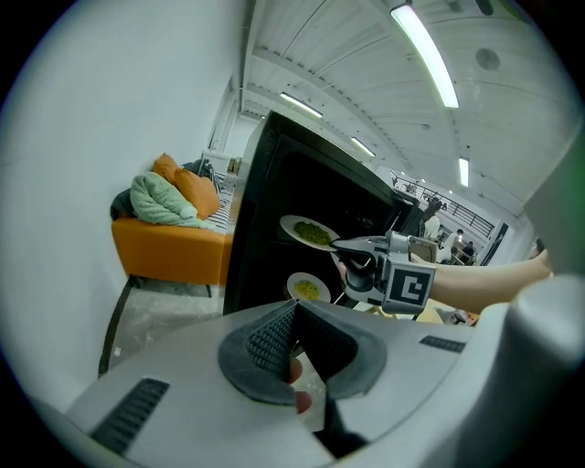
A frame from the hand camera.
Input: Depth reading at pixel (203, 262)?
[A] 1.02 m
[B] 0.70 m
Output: [B]
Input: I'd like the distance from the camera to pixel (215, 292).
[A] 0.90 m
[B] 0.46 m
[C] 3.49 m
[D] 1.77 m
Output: [A]
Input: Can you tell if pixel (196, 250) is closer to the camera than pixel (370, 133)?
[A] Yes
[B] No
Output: [A]
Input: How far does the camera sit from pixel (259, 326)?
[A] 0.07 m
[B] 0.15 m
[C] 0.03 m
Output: [A]
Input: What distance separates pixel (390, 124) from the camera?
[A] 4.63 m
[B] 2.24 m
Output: [B]
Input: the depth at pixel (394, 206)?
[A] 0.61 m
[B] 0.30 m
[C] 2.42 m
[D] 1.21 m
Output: [B]
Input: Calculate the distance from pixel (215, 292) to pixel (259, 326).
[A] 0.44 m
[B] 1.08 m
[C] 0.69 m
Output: [B]
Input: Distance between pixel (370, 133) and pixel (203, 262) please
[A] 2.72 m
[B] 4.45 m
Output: [B]
